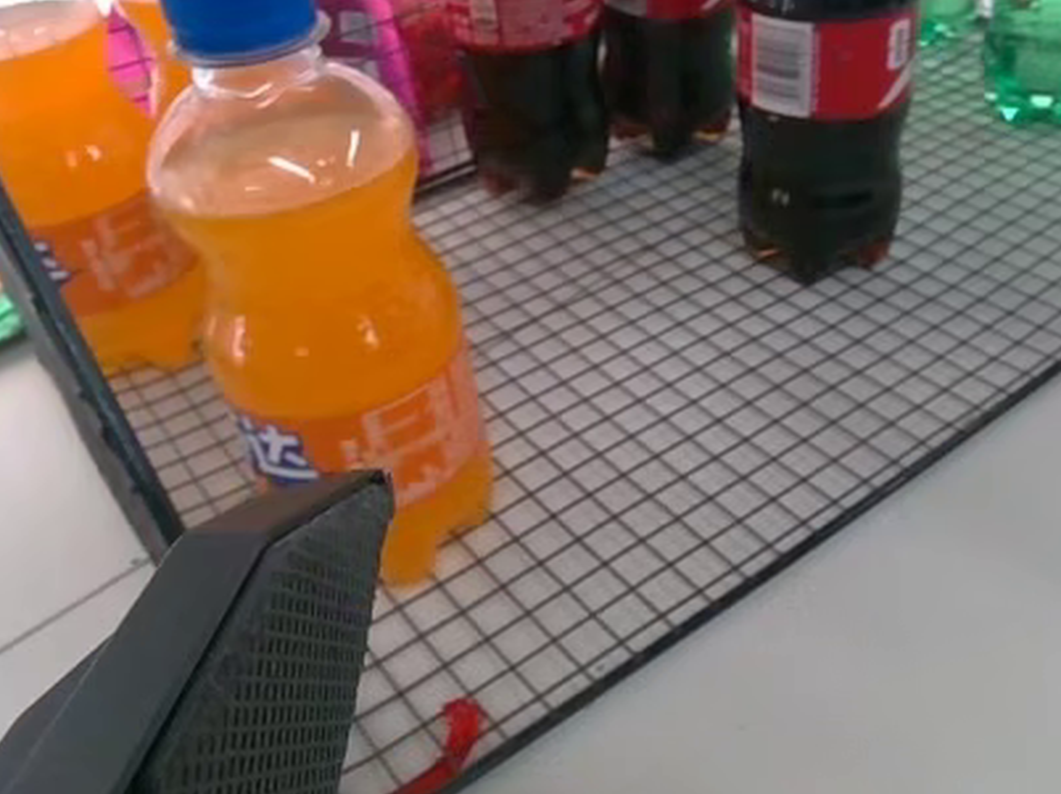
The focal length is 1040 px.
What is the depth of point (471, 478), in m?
0.28
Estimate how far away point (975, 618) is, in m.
0.26
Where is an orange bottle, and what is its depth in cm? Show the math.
Location: (318, 291)
Endpoints: (205, 291), (420, 234)
Apparent size = sqrt((420 - 205)^2 + (291 - 234)^2) = 222 px
Physical size ≈ 5.0 cm
Distance from the camera = focal length * physical size / apparent size = 1040 * 5.0 / 222 = 23.4 cm
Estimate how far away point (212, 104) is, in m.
0.21
